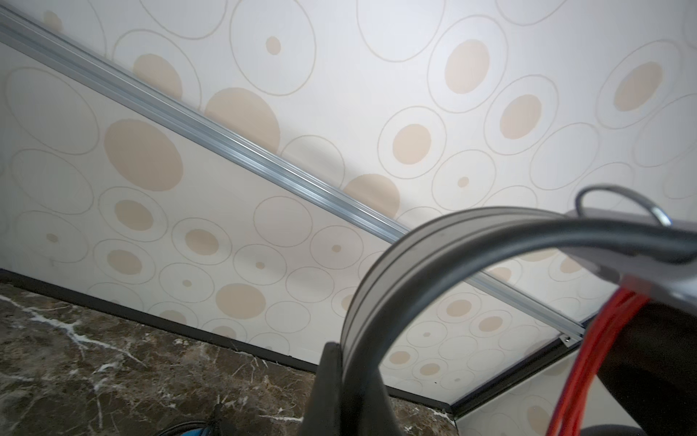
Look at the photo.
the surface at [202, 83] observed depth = 12.6in.
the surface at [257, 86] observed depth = 12.8in.
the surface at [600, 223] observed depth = 2.4in.
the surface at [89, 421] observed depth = 14.5in.
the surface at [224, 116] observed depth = 13.5in.
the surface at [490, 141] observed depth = 14.7in.
